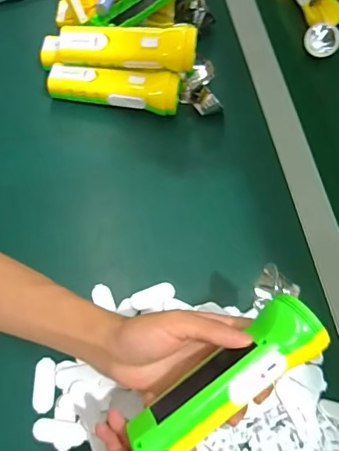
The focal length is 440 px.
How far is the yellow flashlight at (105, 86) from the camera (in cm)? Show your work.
Opposite edges: (46, 85), (178, 94)
Actual size: about 16.7 cm
Size in the image = sqrt((178 - 46)^2 + (94 - 85)^2) = 132 px
Depth = focal length * actual size / size in the image = 440 * 16.7 / 132 = 55.7 cm
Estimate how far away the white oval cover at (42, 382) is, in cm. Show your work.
Opposite edges: (46, 357), (42, 414)
Actual size: about 5.6 cm
Size in the image = sqrt((46 - 42)^2 + (414 - 357)^2) = 57 px
Depth = focal length * actual size / size in the image = 440 * 5.6 / 57 = 43.2 cm
